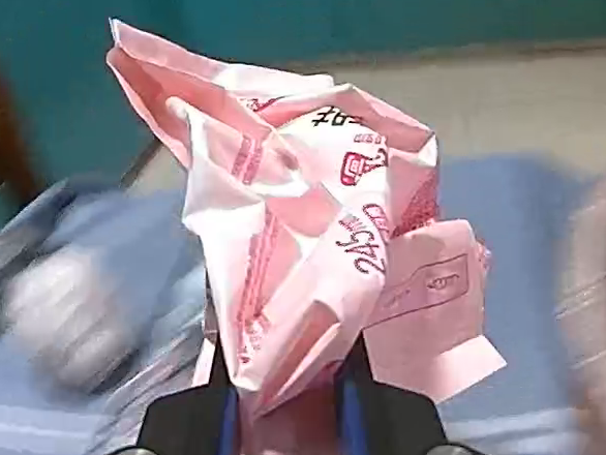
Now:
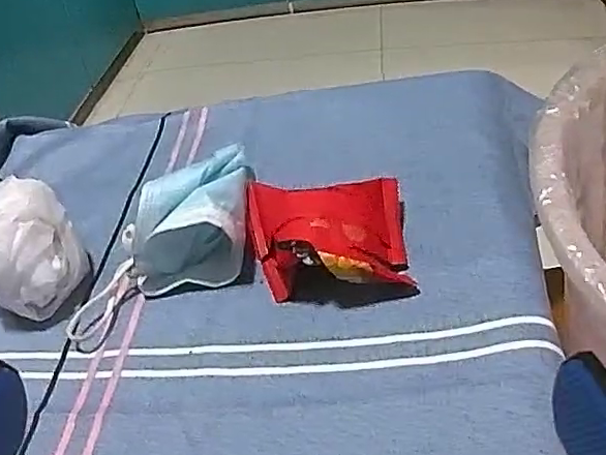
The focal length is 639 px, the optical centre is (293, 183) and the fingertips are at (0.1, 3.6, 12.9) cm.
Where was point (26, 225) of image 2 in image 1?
[74, 304]
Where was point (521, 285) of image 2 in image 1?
[559, 379]
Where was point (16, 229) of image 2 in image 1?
[65, 306]
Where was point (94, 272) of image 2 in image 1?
[140, 345]
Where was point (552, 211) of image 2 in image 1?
[590, 313]
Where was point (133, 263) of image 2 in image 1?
[182, 341]
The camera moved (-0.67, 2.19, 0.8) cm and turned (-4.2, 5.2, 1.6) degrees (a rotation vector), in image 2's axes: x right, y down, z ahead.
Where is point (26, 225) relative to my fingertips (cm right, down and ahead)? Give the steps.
Same point in image 1: (74, 304)
Lens distortion: too large to triangulate
Depth ≈ 31.0 cm
Right of the camera ≈ -13.9 cm
Down from the camera ≈ 2.2 cm
From the fingertips = (right, down, depth) - fingertips = (-13.9, 2.2, 31.0) - (0.1, 3.6, 12.9) = (-14.0, -1.4, 18.1) cm
Between the fingers? no
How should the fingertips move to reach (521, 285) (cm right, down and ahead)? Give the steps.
Same point in image 1: (559, 379)
Lens distortion: too large to triangulate
Depth ≈ 28.3 cm
Right of the camera ≈ 10.7 cm
Down from the camera ≈ 4.8 cm
From the fingertips = (right, down, depth) - fingertips = (10.7, 4.8, 28.3) - (0.1, 3.6, 12.9) = (10.6, 1.2, 15.4) cm
Between the fingers? no
